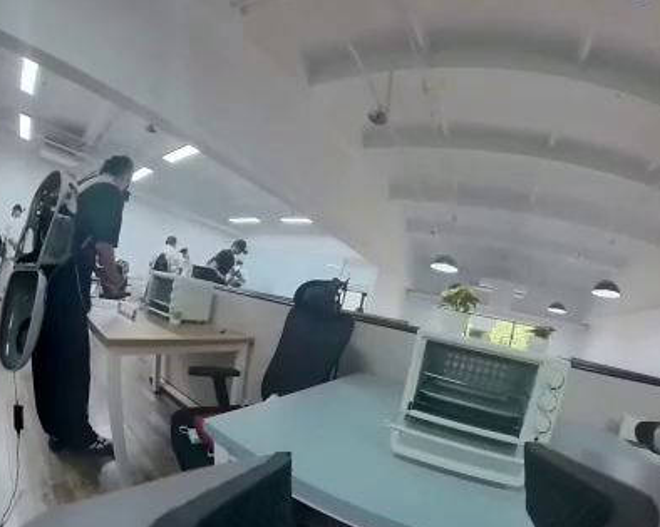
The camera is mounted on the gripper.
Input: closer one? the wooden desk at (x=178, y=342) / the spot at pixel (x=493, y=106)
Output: Should be the wooden desk at (x=178, y=342).
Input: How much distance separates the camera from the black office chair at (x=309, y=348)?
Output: Approximately 3.5 feet.
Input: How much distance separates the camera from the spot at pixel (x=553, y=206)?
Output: Roughly 10.0 feet.
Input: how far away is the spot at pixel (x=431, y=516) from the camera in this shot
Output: About 0.7 feet from the camera.
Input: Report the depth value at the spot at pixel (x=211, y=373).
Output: About 3.6 feet from the camera.
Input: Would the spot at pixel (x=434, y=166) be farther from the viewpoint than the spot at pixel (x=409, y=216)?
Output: No.
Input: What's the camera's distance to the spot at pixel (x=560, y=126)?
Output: Its depth is about 7.0 feet.
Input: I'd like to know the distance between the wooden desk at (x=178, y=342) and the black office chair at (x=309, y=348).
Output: The distance is about 2.0 feet.
